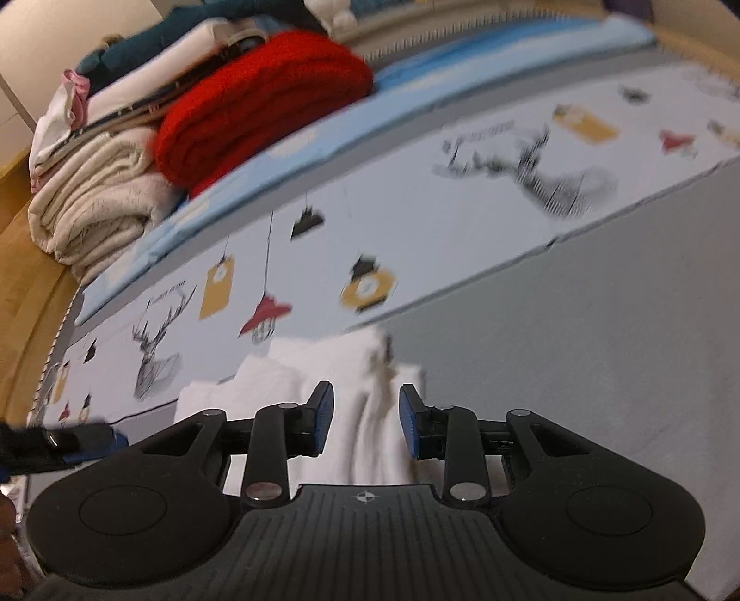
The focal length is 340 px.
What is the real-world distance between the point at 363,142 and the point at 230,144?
0.381m

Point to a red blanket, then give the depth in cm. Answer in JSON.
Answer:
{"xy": [264, 102], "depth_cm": 67.8}

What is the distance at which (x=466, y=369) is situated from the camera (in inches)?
10.74

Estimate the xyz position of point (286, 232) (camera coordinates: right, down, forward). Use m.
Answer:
(-0.126, -0.123, 0.522)

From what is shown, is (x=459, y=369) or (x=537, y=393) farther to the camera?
(x=459, y=369)

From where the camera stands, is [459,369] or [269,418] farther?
[459,369]

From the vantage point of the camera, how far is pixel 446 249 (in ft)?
1.179

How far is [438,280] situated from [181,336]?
39.3 cm

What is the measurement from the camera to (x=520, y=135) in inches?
16.82

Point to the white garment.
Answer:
(343, 364)

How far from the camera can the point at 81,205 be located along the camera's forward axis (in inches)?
29.35

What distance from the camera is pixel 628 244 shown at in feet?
0.856

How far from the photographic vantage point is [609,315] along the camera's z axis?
0.238m

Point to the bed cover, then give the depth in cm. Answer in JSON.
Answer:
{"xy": [601, 347], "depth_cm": 22.7}

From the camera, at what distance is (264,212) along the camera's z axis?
1.976 feet

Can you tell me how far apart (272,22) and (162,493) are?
1.090 meters

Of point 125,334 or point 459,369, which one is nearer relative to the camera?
point 459,369

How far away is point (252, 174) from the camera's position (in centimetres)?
70.0

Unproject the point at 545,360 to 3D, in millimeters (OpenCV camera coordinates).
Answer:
(141, 39, 245)

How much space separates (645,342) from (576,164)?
0.256 metres
